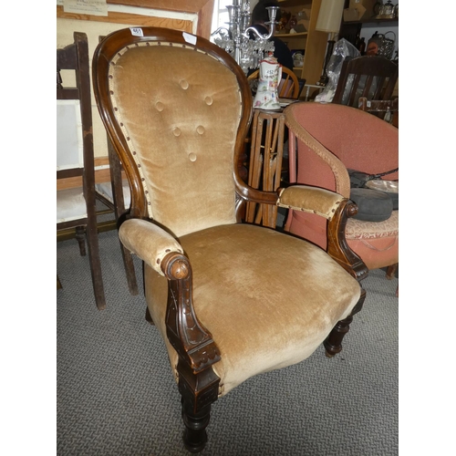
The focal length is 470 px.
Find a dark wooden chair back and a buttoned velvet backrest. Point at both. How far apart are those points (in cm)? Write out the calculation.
Dark wooden chair back: at (78, 166), depth ≈ 143.8 cm
Buttoned velvet backrest: at (176, 126), depth ≈ 133.3 cm
Offset across the image ≈ 32.4 cm
Depth offset = 143.8 - 133.3 = 10.5 cm
Total distance = √(offset across the image² + depth offset²) = √(32.4² + 10.5²) = 34.1 cm
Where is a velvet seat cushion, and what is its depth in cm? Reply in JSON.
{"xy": [258, 297], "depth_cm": 113.0}
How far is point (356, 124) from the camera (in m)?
1.755
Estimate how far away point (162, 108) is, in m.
1.299
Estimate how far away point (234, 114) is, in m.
1.430
